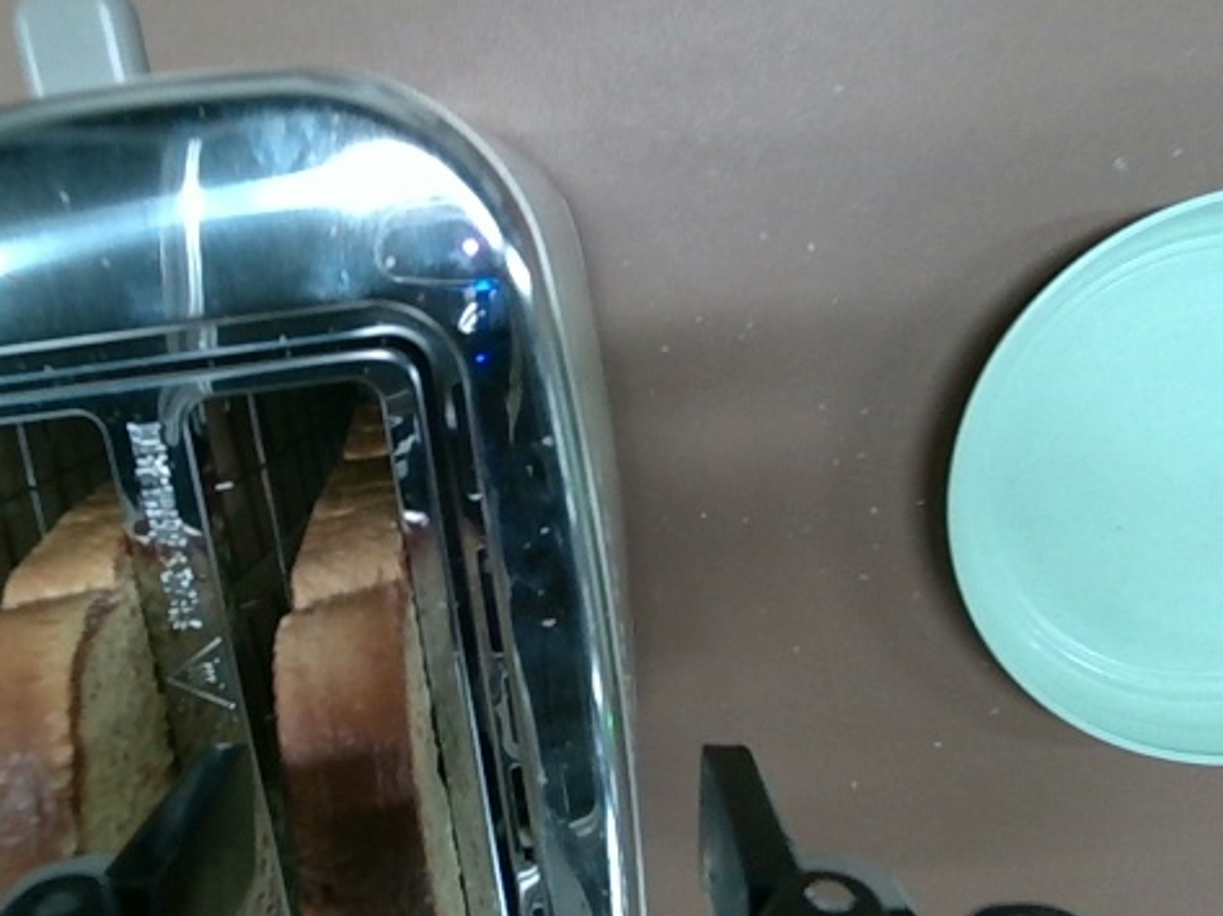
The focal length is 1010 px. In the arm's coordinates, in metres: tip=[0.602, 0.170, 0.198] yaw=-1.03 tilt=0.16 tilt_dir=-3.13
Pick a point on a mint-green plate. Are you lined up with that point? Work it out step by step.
Mint-green plate: pixel (1154, 472)
Spot straight below the gripper: (491, 716)
Offset right in the image ≈ 0.208 m
Offset up in the image ≈ -0.005 m (as if seen from straight overhead; perspective puts the point's pixel above the landing spot)
Image right, in the arm's axes = (cos(yaw), sin(yaw)) = (cos(-1.03), sin(-1.03)) = (0.515, -0.857)
Image up, in the arm's axes = (-sin(yaw), cos(yaw)) = (0.857, 0.515)
Move = offset right × image right + offset up × image up = 0.208 × (0.515, -0.857) + (-0.005) × (0.857, 0.515) = (0.103, -0.181) m
New position = tip + move = (0.602, 0.170) + (0.103, -0.181) = (0.705, -0.011) m
Distance to move = √(0.103² + (-0.181)²) = 0.208 m
Lined up (within 0.02 m)? 0.208 ≥ 0.02, so no
